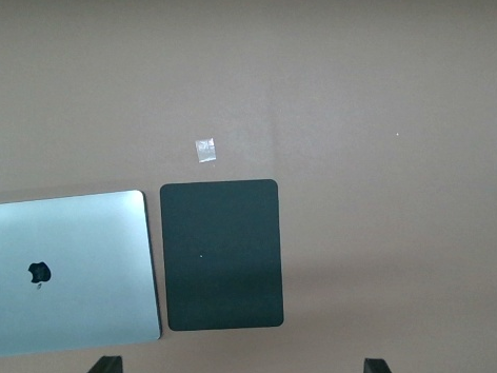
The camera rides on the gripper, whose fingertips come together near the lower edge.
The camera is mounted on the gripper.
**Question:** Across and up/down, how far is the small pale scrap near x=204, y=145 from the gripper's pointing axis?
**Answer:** Left: 3.1 inches and up: 4.7 inches.

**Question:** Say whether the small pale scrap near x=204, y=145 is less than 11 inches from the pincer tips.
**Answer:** No.

